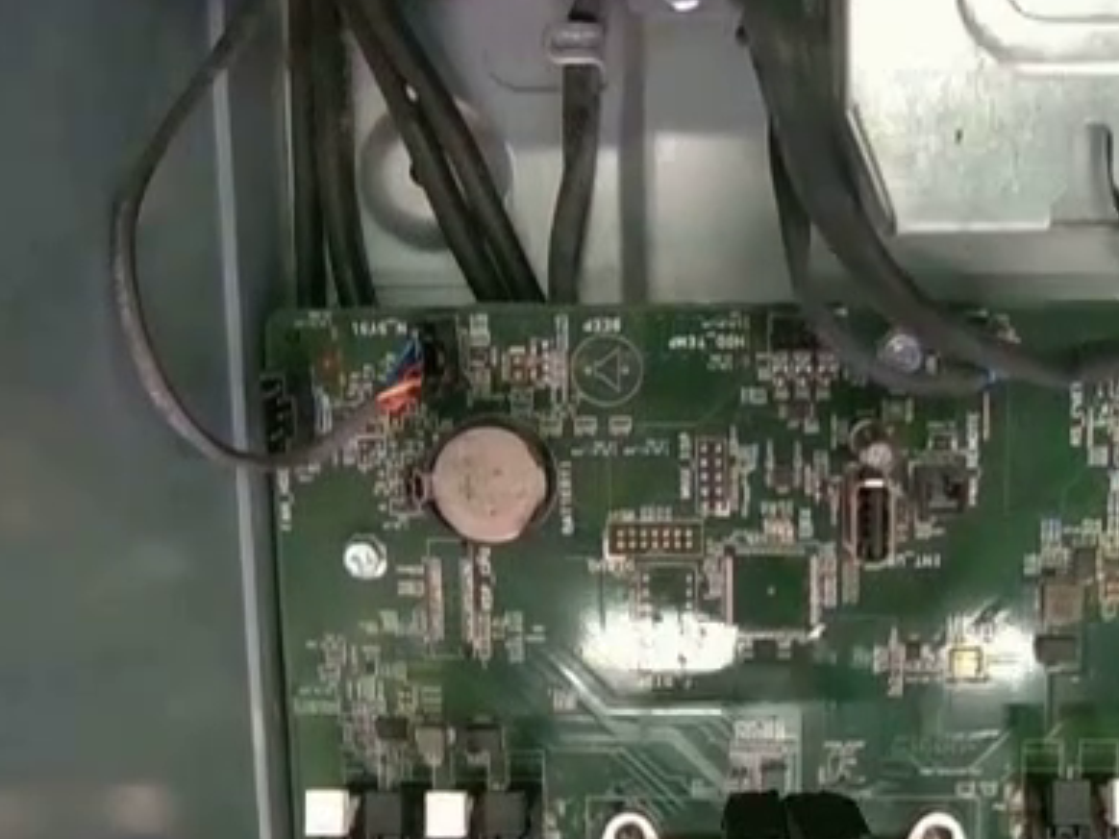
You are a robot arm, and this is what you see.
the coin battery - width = 22 millimeters
